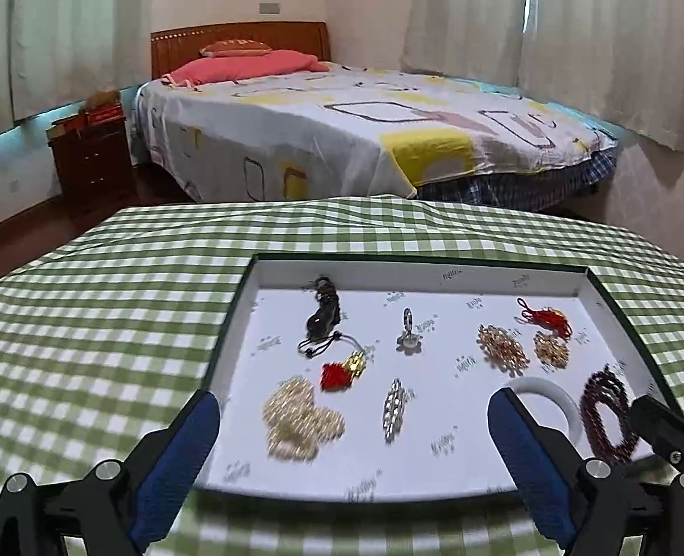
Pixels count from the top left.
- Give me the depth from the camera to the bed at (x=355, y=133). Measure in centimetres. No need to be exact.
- 56 cm
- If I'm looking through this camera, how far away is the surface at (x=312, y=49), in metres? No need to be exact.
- 2.43 m
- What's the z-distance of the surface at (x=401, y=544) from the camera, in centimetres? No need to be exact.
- 15 cm
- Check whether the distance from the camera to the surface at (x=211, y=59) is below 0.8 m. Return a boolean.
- False
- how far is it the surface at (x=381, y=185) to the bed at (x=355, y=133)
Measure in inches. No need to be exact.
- 4 in
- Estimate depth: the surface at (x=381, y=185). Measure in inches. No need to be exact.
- 22 in
